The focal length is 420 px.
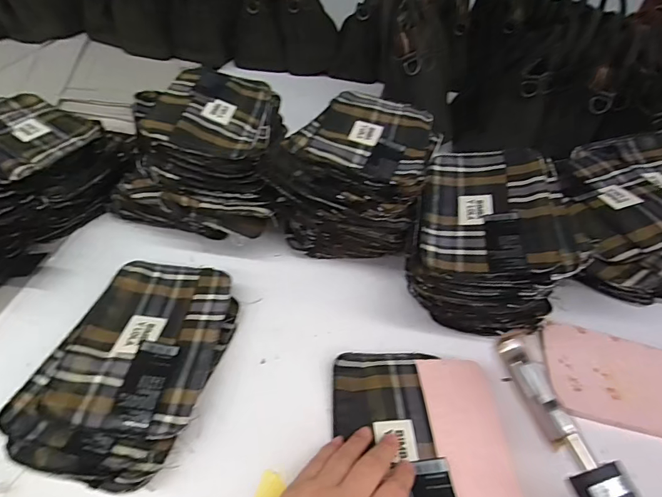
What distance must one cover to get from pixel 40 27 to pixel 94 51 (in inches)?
7.78

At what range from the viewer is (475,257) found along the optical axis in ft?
1.374

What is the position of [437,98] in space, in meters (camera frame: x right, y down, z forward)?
(0.178, -0.252, 0.710)

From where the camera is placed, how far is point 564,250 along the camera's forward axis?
0.400 meters

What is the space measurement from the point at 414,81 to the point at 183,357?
545mm

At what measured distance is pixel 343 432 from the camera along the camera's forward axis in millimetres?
377

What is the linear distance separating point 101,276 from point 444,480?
1.390 ft

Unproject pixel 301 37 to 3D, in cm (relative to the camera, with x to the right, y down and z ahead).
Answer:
(-6.7, -47.0, 93.5)

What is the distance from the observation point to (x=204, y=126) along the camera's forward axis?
510 millimetres

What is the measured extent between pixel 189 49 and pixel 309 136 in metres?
0.607

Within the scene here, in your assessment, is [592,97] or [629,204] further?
[592,97]

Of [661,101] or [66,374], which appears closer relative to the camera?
[66,374]

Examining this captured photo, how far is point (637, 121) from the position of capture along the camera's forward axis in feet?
2.076

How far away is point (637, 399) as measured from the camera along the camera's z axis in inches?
17.03

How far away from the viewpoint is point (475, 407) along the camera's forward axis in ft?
1.323

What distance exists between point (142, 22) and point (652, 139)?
955mm

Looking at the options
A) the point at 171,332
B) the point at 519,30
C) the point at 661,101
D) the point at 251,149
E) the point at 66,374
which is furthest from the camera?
the point at 519,30

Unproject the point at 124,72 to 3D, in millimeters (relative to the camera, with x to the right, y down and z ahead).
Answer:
(-441, -376, 885)

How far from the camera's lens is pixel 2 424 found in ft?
1.062

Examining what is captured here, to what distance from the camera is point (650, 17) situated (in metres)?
1.066

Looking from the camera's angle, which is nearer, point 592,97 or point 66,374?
point 66,374

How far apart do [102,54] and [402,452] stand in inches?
39.26

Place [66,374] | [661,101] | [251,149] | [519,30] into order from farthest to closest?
[519,30] > [661,101] > [251,149] > [66,374]
